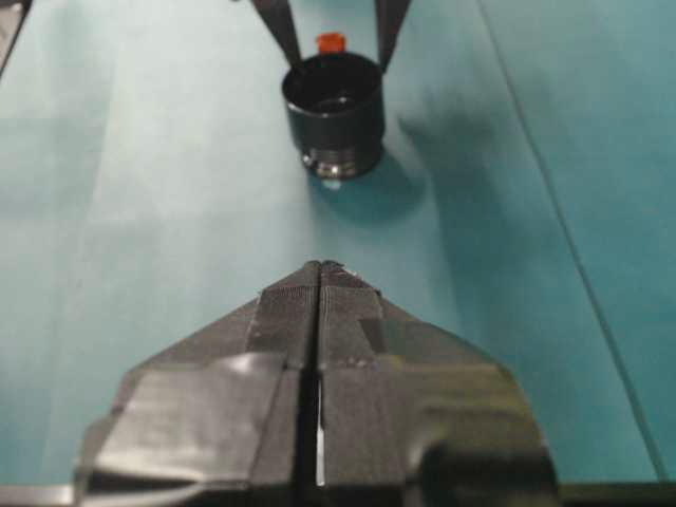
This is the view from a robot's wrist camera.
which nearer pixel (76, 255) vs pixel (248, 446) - Pixel (248, 446)
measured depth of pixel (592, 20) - 58.1 cm
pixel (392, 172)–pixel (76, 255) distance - 23.6 cm
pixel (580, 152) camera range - 48.4 cm
